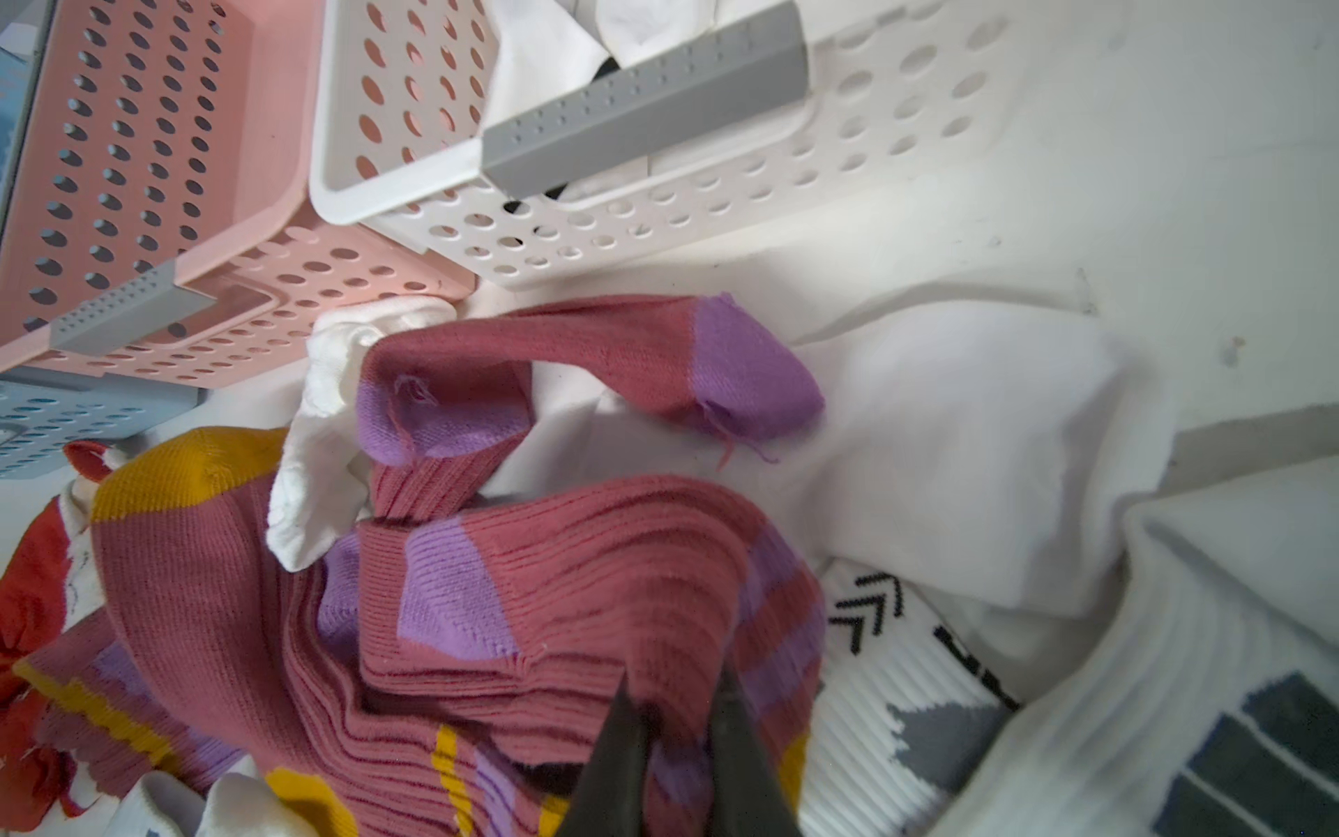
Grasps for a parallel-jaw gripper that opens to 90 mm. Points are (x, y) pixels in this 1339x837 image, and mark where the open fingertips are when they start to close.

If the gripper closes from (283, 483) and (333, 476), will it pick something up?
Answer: Yes

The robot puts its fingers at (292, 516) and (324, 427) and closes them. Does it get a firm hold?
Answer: No

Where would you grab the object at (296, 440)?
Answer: [[268, 493], [341, 476]]

